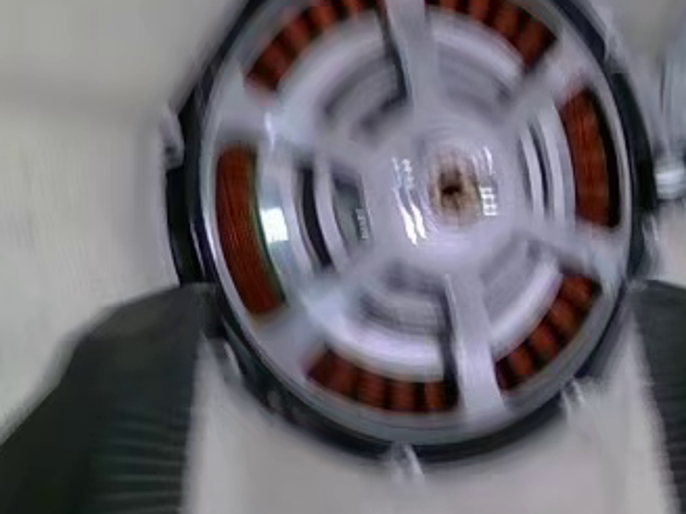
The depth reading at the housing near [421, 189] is 13.2 centimetres.
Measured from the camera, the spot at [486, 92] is 13.4 centimetres away.
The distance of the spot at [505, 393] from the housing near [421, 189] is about 3.5 centimetres.
